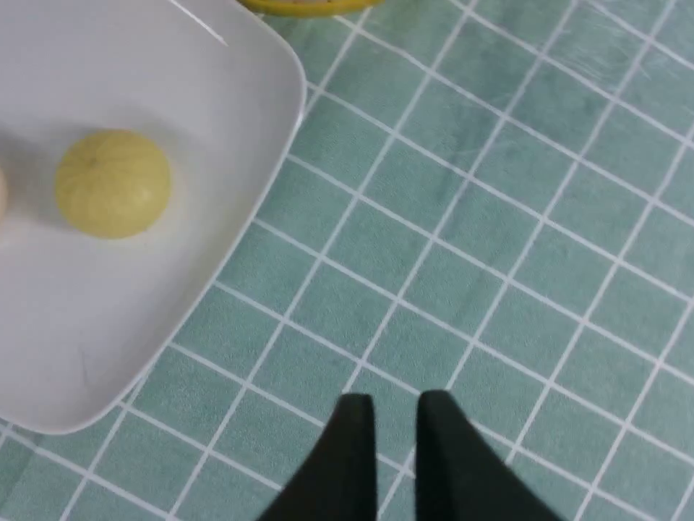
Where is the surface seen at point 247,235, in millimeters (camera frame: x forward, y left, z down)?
(361, 54, -14)

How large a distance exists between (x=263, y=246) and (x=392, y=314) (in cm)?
8.0

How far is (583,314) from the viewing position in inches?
14.30

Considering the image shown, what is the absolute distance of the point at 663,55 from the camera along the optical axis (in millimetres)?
373

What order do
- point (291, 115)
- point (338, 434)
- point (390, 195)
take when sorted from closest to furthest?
point (338, 434)
point (291, 115)
point (390, 195)

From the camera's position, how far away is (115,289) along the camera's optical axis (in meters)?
0.355

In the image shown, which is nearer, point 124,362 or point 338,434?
point 338,434

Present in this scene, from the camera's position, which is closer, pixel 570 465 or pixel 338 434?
pixel 338 434

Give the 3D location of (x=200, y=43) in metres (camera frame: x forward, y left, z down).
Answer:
(0.360, 0.079, -0.117)

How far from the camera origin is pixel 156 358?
13.19 inches

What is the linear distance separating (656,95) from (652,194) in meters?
0.057

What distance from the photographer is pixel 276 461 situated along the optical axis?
355mm

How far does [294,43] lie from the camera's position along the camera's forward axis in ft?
1.211

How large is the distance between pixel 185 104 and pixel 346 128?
88 mm

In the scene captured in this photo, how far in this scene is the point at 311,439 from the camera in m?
0.355

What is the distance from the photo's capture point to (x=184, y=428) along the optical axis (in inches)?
13.98

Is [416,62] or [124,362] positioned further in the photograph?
[416,62]

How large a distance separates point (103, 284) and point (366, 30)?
0.200 m

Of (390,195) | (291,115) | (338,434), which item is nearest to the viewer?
(338,434)

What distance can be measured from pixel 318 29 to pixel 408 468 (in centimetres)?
24.8

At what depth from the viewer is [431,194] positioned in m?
0.366

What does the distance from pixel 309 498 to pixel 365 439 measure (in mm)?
21

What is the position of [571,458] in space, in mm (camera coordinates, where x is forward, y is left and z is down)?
(358, -124, 109)
